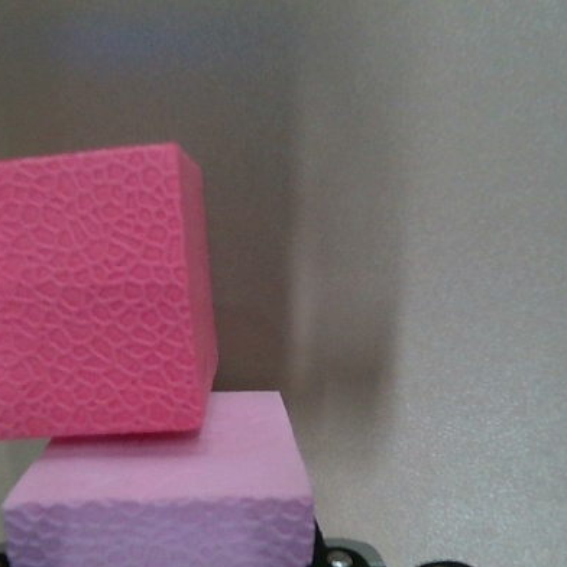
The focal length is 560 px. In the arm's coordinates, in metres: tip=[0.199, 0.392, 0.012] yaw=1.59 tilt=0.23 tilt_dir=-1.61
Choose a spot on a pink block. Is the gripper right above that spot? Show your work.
Pink block: at (57, 271)
Spot straight below the gripper: (178, 506)
Gap right in the picture ≈ -0.011 m
Gap up in the picture ≈ 0.071 m
Picture right, in the arm's axes = (cos(yaw), sin(yaw)) = (cos(1.59), sin(1.59)) = (-0.019, 1.000)
Picture up, in the arm's axes = (-sin(yaw), cos(yaw)) = (-1.000, -0.019)
Move = gap right * picture right + gap up * picture up = -0.011 * (-0.019, 1.000) + 0.071 * (-1.000, -0.019) = (-0.071, -0.012) m
New position = tip + move = (0.199, 0.392) + (-0.071, -0.012) = (0.128, 0.380) m
Distance to move = sqrt((-0.071)^2 + (-0.012)^2) = 0.072 m
Lined up (within 0.02 m)? 0.072 >= 0.02, so no
